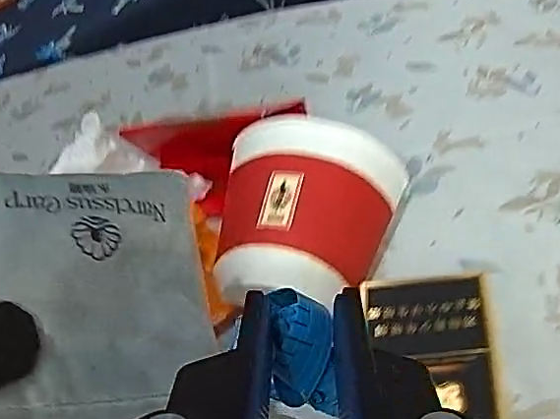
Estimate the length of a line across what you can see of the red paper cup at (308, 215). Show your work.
Real size ≈ 7.2 cm
Opposite edges: (225, 202), (389, 228)
Size in pixels = √((389 − 225)² + (228 − 202)²) = 166 px
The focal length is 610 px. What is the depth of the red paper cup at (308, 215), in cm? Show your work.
Distance = focal length × real size ÷ size in pixels = 610 × 7.2 ÷ 166 = 26.5 cm
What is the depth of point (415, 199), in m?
0.30
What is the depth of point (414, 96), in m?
0.36
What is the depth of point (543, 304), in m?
0.24
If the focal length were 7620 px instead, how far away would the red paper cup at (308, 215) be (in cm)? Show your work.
Distance = focal length × real size ÷ size in pixels = 7620 × 7.2 ÷ 166 = 330.5 cm
